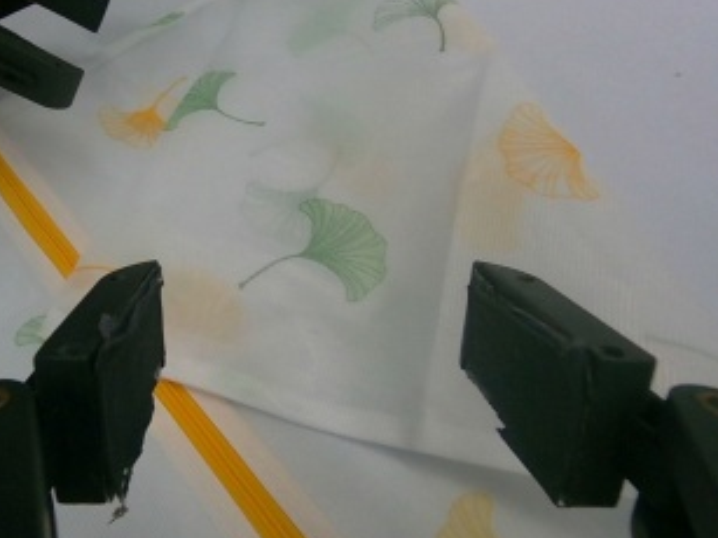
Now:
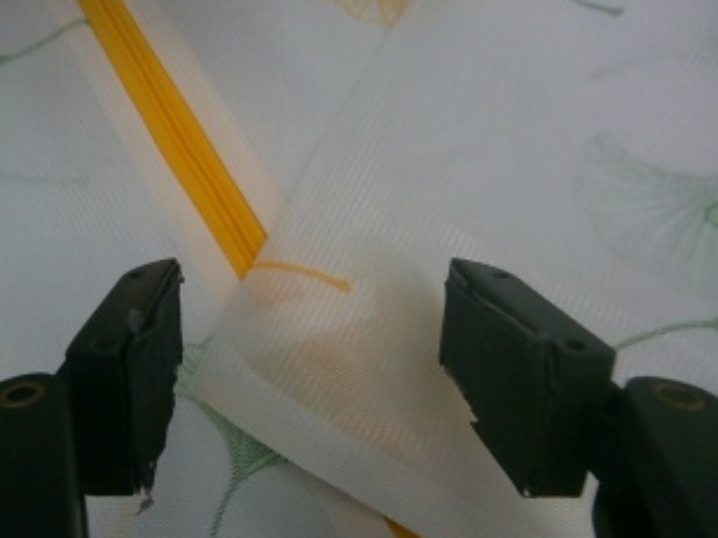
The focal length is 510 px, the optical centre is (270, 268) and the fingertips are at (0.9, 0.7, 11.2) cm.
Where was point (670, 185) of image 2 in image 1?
[284, 198]
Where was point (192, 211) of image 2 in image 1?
[42, 254]
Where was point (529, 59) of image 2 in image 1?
[219, 152]
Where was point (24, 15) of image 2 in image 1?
out of view
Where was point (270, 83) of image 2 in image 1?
[86, 185]
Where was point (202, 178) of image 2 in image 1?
[47, 237]
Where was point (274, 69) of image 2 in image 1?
[90, 179]
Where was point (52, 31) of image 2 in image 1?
out of view
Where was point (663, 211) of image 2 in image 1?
[280, 210]
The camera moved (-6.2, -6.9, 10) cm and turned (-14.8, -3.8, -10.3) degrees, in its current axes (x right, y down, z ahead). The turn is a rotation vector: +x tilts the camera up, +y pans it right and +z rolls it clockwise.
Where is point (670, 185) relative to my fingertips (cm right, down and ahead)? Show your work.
In image 1: (284, 198)
Lens distortion: small
Without the rotation = (284, 198) rotated by (14.8, 3.8, 10.3) degrees = (346, 63)
Parallax in x = 346 - 670 = -324 px
Pixels from centre = 346 - 270 = 76 px
Depth = (focal length * move right - pixels from centre * move ahead) / parallax = (510 * (-6.2) - 76 * 10) / (-324) = (-3162 - 760) / (-324) = -3922 / (-324) = 12.1 cm
Right of the camera = (x - centre x) * depth / focal length = (670 - 270) * 12.1 / 510 = 9.5 cm
Down from the camera = (y - centre y) * depth / focal length = (185 - 268) * 12.1 / 510 = -2.0 cm
Offset = (right, down, depth) - fingertips = (9.5, -2.0, 12.1) - (0.9, 0.7, 11.2) = (8.6, -2.7, 0.9) cm
If I closed now, would that point be between the fingertips? no
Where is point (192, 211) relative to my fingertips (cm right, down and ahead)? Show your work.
In image 1: (42, 254)
Lens distortion: small
Without the rotation = (42, 254) rotated by (14.8, 3.8, 10.3) degrees = (89, 82)
Parallax in y = 82 - 211 = -129 px
Pixels from centre = 82 - 268 = -186 px
Depth = (focal length * move down - pixels from centre * move ahead) / parallax = (510 * (-6.9) - (-186) * 10) / (-129) = (-3519 - (-1860)) / (-129) = -1659 / (-129) = 12.9 cm
Right of the camera = (x - centre x) * depth / focal length = (192 - 270) * 12.9 / 510 = -2.0 cm
Down from the camera = (y - centre y) * depth / focal length = (211 - 268) * 12.9 / 510 = -1.4 cm
Offset = (right, down, depth) - fingertips = (-2.0, -1.4, 12.9) - (0.9, 0.7, 11.2) = (-2.9, -2.1, 1.7) cm
If I closed now, would that point be between the fingertips? no
